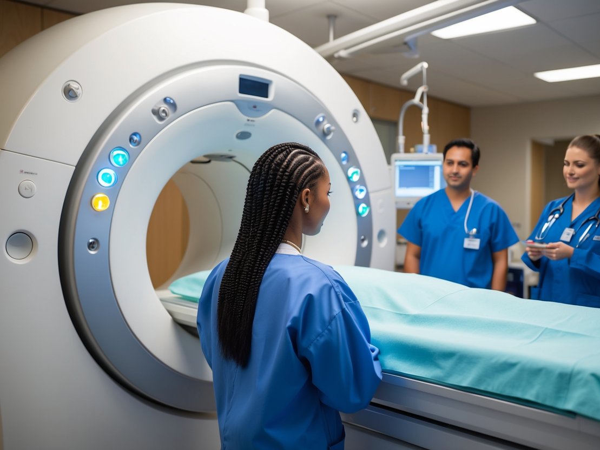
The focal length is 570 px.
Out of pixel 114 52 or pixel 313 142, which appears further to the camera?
pixel 313 142

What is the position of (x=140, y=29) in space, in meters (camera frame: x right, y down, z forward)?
(-0.39, -0.48, 1.40)

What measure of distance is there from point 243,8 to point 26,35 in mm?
1041

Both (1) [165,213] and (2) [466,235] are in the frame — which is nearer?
(2) [466,235]

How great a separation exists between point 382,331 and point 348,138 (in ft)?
2.89

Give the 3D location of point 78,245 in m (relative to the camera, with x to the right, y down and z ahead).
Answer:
(-0.52, 0.05, 1.32)

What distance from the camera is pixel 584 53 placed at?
12.1 ft

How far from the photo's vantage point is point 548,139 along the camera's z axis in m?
5.74

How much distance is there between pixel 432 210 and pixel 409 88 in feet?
8.79

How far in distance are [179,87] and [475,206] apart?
132 centimetres

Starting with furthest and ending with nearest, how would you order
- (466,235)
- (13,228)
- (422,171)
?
(422,171) > (466,235) > (13,228)

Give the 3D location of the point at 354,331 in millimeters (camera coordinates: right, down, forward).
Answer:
(94, 184, 983)

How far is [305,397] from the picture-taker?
1.03m

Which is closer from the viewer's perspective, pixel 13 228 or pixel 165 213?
pixel 13 228

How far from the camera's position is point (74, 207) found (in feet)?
4.35

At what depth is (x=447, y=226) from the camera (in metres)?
2.28

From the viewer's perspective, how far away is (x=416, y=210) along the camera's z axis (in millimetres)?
2402

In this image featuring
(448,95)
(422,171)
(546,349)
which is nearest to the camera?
(546,349)

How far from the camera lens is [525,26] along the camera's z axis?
3092 millimetres

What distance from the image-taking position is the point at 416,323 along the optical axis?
1162 millimetres

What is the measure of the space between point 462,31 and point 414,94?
5.86 feet

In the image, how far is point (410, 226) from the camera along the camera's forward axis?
7.91 feet

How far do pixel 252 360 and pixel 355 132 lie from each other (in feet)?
3.43
